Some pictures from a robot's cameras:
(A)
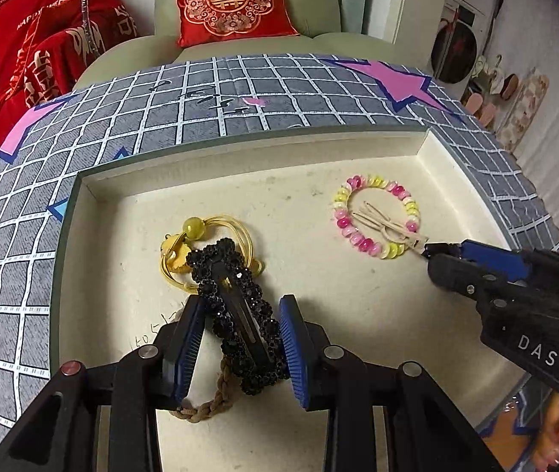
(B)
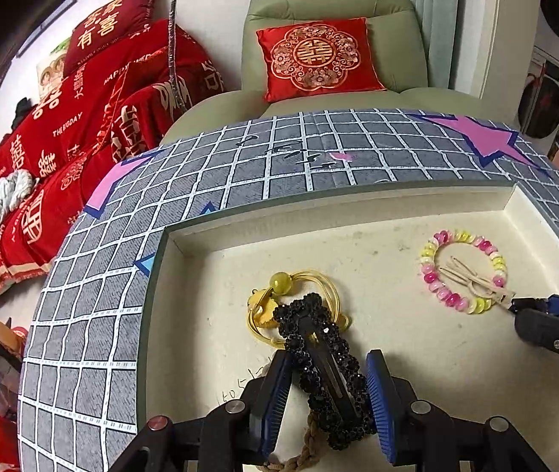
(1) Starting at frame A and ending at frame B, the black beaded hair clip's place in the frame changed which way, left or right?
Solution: Right
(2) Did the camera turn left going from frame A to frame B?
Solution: Yes
